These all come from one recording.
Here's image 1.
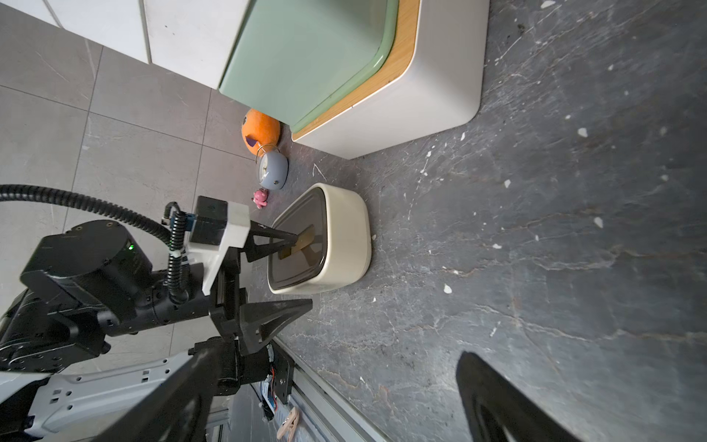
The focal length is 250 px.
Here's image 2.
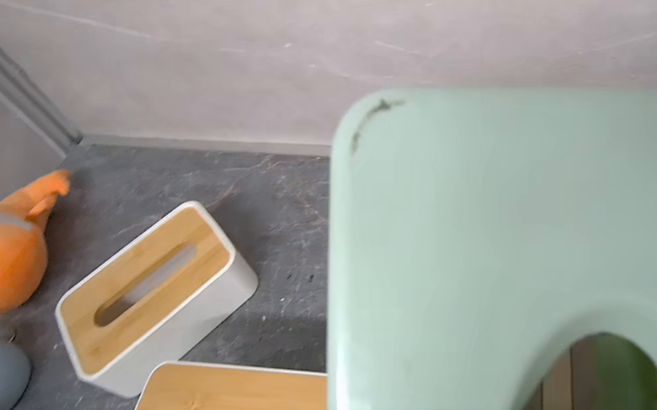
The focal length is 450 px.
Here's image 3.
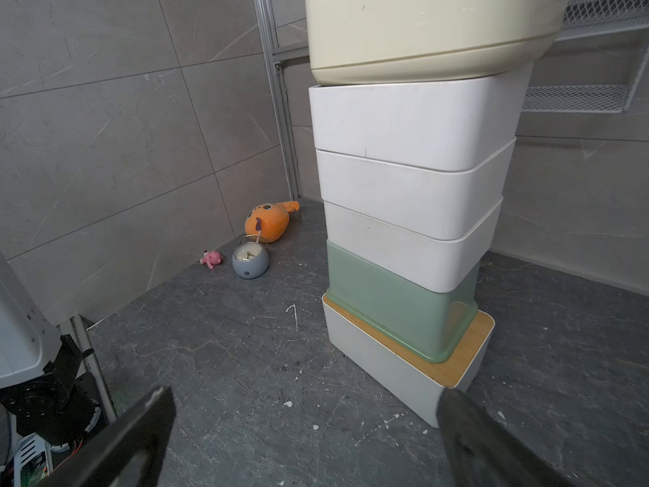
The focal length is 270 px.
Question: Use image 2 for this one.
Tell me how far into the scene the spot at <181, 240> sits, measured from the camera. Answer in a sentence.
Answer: The photo places the spot at <181, 240> at a depth of 54 cm.

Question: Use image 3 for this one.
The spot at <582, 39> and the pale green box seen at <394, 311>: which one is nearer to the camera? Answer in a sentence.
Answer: Between the spot at <582, 39> and the pale green box seen at <394, 311>, the lens is nearest to the pale green box seen at <394, 311>.

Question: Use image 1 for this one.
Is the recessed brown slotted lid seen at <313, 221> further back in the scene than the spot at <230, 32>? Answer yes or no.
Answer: Yes

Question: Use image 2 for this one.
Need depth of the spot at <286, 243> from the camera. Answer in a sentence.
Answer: Seen from the camera, the spot at <286, 243> lies at a depth of 57 cm.

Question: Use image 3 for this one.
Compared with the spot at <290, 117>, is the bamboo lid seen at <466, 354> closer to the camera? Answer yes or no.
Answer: Yes

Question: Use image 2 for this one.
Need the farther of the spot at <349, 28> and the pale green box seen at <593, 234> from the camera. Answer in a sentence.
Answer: Of the two, the spot at <349, 28> and the pale green box seen at <593, 234>, the farther is the spot at <349, 28>.

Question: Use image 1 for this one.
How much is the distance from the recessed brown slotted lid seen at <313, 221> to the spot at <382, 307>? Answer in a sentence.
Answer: The recessed brown slotted lid seen at <313, 221> and the spot at <382, 307> are 13 cm apart.

